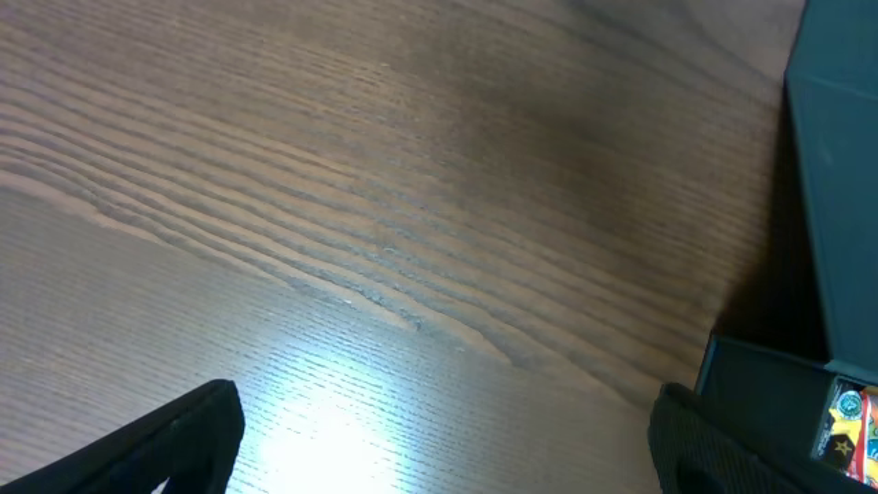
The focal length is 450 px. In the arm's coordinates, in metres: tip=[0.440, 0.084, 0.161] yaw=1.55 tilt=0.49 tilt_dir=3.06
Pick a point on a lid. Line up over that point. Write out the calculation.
Lid: at (833, 63)
Where the gripper would land: (432, 314)
Offset right in the image ≈ 0.243 m
Offset up in the image ≈ 0.153 m
Image right, in the arm's axes = (cos(yaw), sin(yaw)) = (cos(1.55), sin(1.55)) = (0.021, 1.000)
Image up, in the arm's axes = (-sin(yaw), cos(yaw)) = (-1.000, 0.021)
Move = offset right × image right + offset up × image up = 0.243 × (0.021, 1.000) + 0.153 × (-1.000, 0.021) = (-0.148, 0.246) m
New position = tip + move = (0.440, 0.084) + (-0.148, 0.246) = (0.292, 0.330) m
Distance to move = √((-0.148)² + 0.246²) = 0.287 m
Lined up before moving (within 0.02 m)? 0.287 ≥ 0.02, so no
